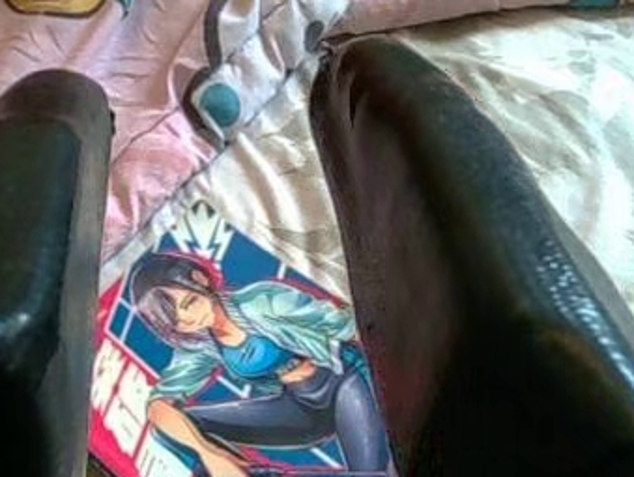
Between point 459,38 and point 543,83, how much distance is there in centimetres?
6.9

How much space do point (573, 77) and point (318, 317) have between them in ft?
0.93

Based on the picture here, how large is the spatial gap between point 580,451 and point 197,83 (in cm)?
42.5

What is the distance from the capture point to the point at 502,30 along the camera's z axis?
0.58 metres

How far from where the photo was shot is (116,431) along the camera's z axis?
14.22 inches

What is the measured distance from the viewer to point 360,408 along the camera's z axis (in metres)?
0.39

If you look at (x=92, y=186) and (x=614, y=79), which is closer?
(x=92, y=186)

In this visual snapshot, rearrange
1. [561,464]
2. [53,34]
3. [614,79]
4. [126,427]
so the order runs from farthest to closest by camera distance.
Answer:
[614,79] > [53,34] > [126,427] > [561,464]

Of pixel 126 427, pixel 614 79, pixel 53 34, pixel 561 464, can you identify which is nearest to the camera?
pixel 561 464

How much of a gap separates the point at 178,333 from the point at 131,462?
72mm

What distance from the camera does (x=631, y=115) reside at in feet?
1.80

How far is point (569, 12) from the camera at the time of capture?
60.5 centimetres

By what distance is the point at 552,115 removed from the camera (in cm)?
54.0

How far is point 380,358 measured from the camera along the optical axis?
0.09m

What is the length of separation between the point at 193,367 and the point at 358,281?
12.00 inches

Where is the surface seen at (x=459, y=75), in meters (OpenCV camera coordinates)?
(0.099, -0.116, 0.552)

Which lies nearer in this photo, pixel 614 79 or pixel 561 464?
pixel 561 464

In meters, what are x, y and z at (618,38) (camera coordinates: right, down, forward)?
(0.222, -0.150, 0.594)

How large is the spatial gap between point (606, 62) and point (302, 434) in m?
0.37

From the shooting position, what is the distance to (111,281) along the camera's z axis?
0.41 metres

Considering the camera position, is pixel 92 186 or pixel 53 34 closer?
pixel 92 186

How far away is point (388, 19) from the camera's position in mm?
558

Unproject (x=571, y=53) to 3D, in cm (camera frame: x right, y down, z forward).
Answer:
(18.4, -13.6, 57.9)
